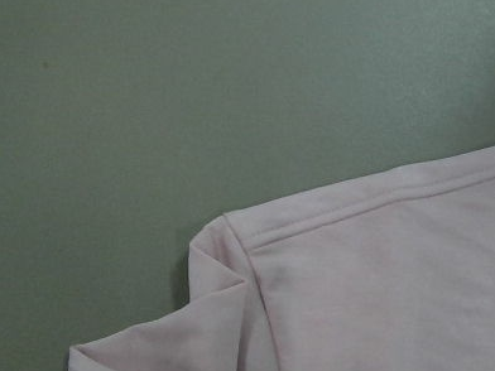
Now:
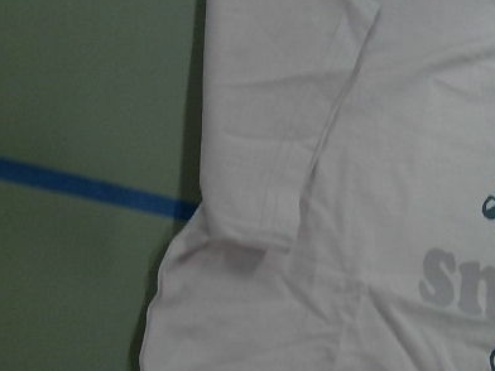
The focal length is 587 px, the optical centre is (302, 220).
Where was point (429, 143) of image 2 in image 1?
out of view
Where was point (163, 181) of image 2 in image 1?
out of view
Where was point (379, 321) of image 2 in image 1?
out of view
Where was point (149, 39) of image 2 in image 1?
out of view
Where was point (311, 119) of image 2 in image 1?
out of view
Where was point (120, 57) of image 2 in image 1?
out of view
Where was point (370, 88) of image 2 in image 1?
out of view
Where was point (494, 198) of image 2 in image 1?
out of view
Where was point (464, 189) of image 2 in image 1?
out of view
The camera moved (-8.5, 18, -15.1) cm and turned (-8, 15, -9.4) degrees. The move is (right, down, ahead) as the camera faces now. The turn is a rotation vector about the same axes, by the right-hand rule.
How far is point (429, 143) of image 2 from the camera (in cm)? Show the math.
Same point in image 1: out of view, so can't triangulate
Estimated depth ≈ 36.2 cm
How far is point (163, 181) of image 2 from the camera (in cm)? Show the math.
Same point in image 1: out of view, so can't triangulate
Estimated depth ≈ 28.5 cm
